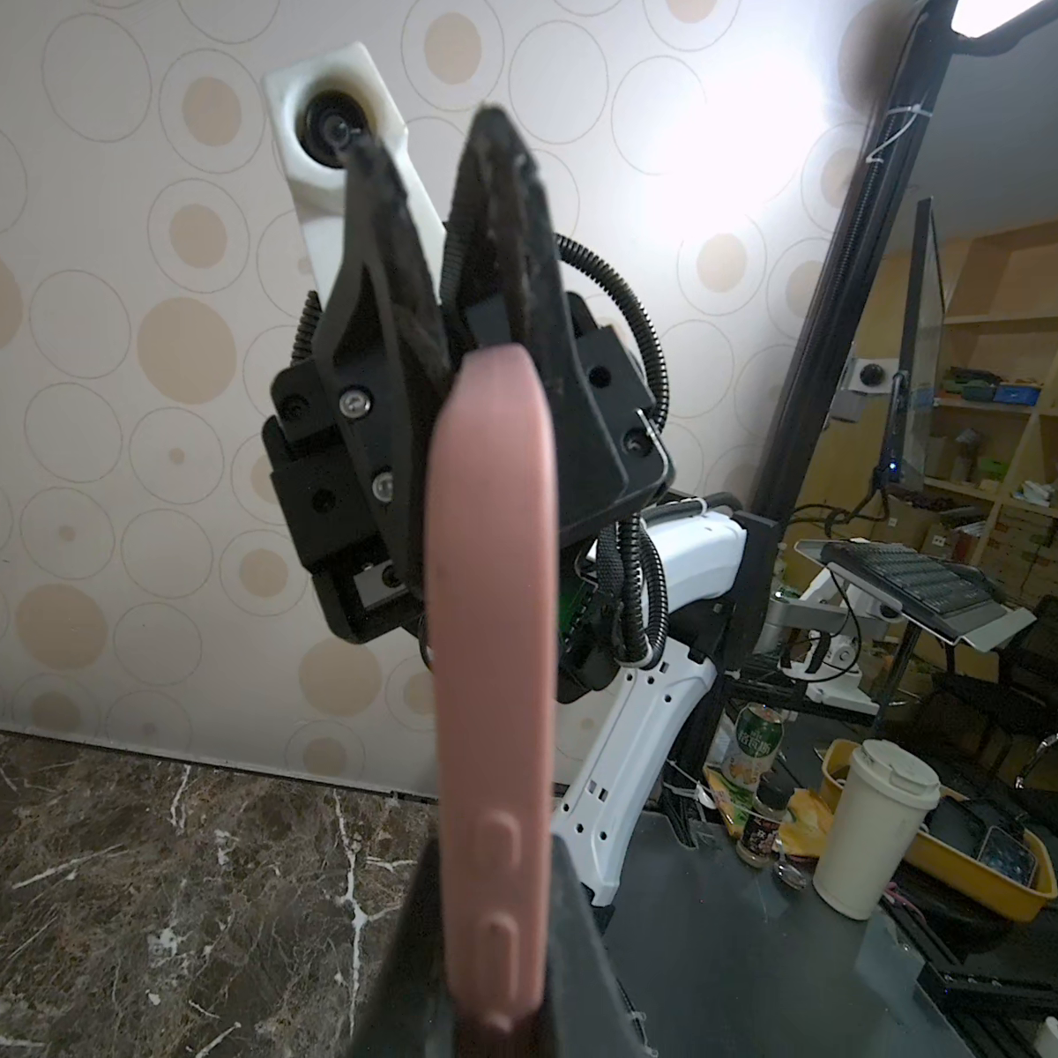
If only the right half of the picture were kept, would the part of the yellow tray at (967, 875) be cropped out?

no

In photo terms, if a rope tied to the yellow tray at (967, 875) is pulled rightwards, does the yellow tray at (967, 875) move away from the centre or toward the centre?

away from the centre

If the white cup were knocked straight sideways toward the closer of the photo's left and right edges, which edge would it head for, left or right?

right

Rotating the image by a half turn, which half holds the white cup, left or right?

left

